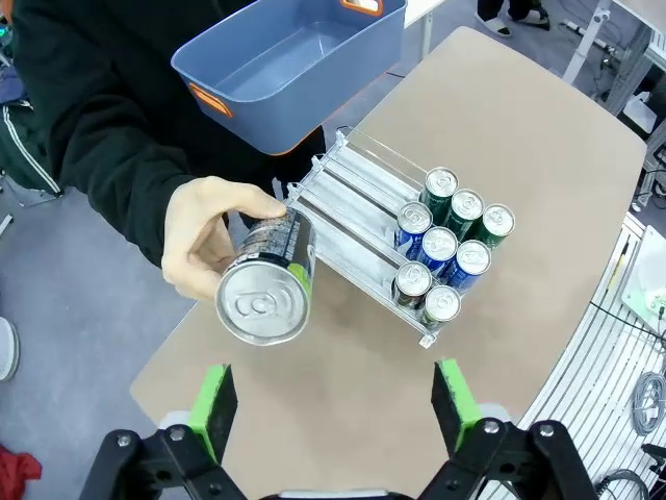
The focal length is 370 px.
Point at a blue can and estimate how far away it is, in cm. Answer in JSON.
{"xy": [414, 218], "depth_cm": 54.0}
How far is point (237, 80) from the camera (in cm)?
48.9
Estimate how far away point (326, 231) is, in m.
0.69
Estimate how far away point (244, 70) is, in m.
0.50
